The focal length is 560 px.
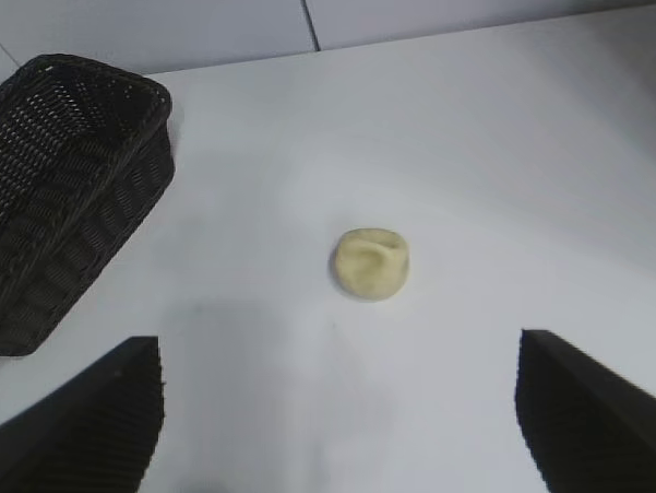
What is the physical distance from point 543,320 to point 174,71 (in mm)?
516

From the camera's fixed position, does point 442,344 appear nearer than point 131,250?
Yes

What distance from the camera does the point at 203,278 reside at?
488mm

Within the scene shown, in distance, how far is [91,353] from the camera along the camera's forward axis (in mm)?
469

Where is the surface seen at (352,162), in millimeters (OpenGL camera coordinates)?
(23, 80, -529)

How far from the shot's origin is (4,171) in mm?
549

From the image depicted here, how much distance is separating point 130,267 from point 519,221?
13.46 inches

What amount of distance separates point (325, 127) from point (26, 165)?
0.993 feet

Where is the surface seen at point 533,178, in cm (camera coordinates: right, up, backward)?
(17.4, 5.8, -47.6)

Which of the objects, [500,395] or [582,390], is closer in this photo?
[582,390]

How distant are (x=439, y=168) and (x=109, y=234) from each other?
0.30 meters

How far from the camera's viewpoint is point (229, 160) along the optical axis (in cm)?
56.6

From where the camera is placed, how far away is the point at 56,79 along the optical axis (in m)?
0.56

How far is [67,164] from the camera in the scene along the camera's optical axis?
0.59m

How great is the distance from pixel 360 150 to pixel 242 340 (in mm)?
214

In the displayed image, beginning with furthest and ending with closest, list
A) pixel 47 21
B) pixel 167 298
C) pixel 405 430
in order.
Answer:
pixel 47 21
pixel 167 298
pixel 405 430

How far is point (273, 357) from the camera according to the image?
0.43 meters

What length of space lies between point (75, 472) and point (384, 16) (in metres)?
0.59

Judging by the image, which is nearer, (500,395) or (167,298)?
(500,395)

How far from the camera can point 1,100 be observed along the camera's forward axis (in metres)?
0.53

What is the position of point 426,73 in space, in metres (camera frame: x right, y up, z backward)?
(0.102, 0.180, -0.580)

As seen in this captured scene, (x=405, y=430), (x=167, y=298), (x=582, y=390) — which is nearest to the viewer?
(x=582, y=390)

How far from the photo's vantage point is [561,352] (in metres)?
0.10
